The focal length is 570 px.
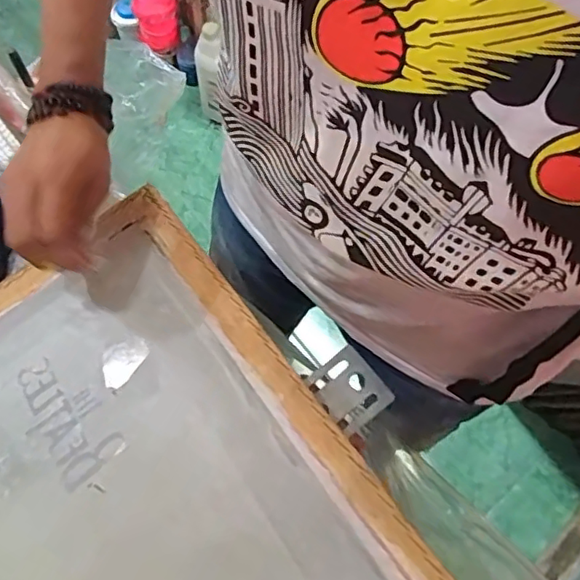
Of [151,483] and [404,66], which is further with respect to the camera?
[151,483]

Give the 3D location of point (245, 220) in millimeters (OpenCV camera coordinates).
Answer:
(-51, -80, 609)

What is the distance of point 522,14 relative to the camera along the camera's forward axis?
7.68 inches

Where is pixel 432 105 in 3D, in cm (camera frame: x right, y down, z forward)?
(6.4, -8.6, 25.8)

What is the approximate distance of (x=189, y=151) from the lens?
5.253 ft

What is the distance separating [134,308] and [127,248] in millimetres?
54

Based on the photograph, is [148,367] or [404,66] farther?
[148,367]

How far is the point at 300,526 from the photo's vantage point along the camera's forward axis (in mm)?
394

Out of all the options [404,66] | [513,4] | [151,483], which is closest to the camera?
[513,4]

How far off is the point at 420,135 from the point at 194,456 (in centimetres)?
26.4

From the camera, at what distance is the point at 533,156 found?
23.8 centimetres

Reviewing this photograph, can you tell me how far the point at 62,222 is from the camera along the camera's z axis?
0.380m

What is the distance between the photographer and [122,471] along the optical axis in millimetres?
410

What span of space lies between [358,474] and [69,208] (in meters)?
0.258

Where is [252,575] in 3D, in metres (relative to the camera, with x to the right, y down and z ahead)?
(-0.027, 0.165, 0.392)

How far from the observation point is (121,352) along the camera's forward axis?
0.434 metres

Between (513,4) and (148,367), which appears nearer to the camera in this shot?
(513,4)

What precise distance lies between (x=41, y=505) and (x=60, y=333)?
0.115m

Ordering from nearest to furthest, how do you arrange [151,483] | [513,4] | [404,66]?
[513,4] → [404,66] → [151,483]

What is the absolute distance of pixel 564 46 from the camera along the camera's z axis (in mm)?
197

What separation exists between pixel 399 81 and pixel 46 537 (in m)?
0.359

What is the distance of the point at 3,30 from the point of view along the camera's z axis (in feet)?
5.722

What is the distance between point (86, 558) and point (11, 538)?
5.3 centimetres
